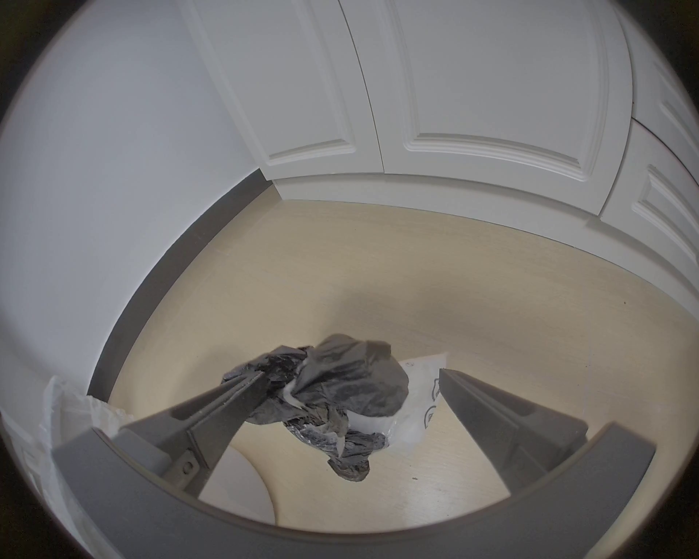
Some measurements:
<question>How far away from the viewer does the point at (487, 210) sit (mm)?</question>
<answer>About 291 mm</answer>
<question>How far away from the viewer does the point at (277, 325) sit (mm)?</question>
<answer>About 300 mm</answer>
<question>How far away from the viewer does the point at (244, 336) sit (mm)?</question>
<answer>About 304 mm</answer>
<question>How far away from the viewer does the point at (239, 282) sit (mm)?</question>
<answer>About 399 mm</answer>
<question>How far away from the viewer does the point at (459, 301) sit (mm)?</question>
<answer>About 243 mm</answer>
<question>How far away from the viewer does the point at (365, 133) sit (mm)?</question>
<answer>About 284 mm</answer>
